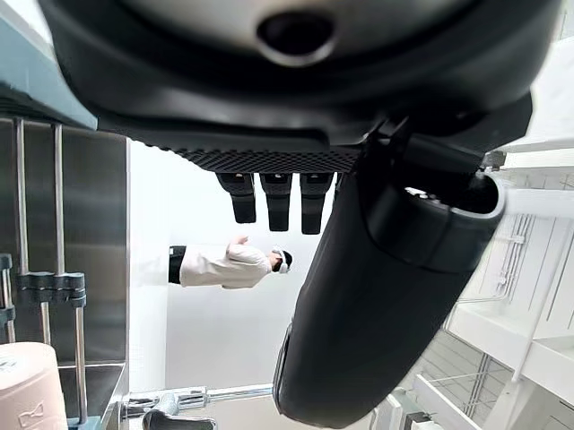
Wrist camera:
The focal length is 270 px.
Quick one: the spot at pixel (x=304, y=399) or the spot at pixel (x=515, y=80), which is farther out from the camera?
spot at pixel (x=304, y=399)
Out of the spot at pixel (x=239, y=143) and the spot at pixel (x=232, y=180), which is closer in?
spot at pixel (x=239, y=143)
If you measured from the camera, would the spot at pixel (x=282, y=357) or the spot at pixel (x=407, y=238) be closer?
spot at pixel (x=407, y=238)
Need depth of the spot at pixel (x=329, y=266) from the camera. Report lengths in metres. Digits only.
0.076
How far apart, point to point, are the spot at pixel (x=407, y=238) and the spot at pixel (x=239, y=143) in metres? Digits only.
0.047
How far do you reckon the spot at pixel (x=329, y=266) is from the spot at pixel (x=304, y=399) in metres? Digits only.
0.048
